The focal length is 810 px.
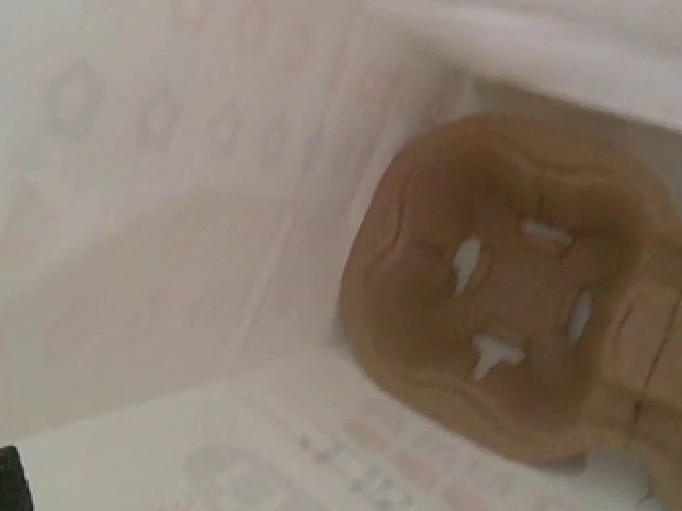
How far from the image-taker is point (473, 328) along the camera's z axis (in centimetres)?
31.7

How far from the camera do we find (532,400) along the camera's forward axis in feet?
0.986

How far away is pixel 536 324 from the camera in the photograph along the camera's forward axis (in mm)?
305

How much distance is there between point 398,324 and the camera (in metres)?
0.325

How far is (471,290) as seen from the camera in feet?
1.041

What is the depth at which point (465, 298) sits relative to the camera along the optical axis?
1.045ft

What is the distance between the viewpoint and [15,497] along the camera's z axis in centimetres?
9.8

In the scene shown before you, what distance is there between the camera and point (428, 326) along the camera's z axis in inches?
12.74

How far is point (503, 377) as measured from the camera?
30.7cm
